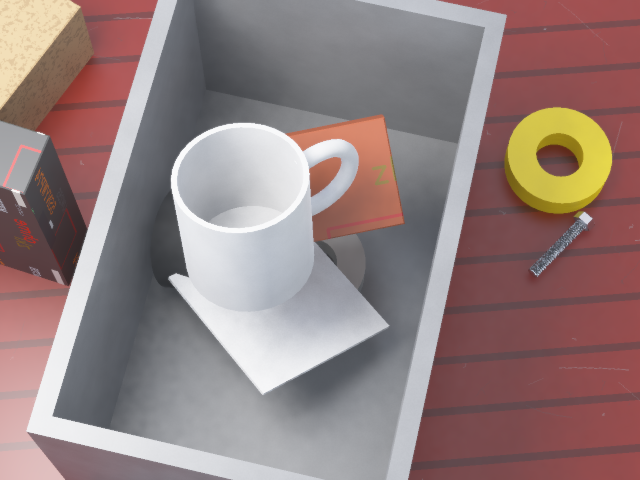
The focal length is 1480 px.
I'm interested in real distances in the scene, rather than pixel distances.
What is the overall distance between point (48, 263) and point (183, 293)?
95mm

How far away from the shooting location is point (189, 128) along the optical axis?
99.8cm

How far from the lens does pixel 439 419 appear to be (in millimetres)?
954

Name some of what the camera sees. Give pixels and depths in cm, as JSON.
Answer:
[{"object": "bolt", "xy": [563, 242], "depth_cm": 98.6}]

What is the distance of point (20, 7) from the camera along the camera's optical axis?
3.206 feet

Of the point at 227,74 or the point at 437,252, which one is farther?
the point at 227,74

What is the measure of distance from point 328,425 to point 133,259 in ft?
0.55

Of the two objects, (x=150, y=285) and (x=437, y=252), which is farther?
(x=150, y=285)

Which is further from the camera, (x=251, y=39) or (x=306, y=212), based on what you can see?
(x=251, y=39)

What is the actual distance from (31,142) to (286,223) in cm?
16.4

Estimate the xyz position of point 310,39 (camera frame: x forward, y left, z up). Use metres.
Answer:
(0.924, 0.006, 0.125)

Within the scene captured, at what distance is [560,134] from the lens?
39.55 inches

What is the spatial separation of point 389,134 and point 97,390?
0.28m

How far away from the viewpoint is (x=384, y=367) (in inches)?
37.88

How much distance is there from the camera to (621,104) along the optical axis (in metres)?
1.03

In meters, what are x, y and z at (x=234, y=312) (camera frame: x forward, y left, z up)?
(0.915, 0.053, -0.045)

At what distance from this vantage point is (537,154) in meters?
1.02

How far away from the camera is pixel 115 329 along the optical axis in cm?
89.7
